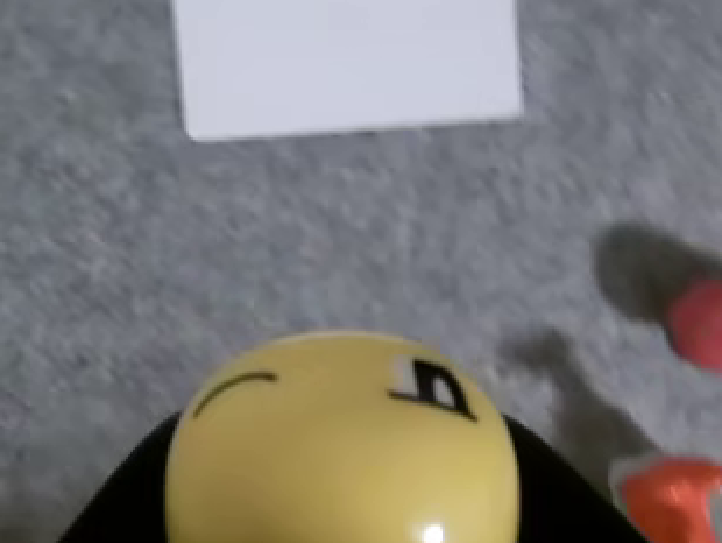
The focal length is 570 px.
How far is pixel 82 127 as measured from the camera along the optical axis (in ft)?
0.849

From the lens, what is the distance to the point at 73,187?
0.865 feet

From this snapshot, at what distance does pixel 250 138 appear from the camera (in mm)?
268

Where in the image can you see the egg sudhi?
(341, 520)

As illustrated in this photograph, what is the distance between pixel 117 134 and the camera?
10.29 inches

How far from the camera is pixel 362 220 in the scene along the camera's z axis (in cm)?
28.3
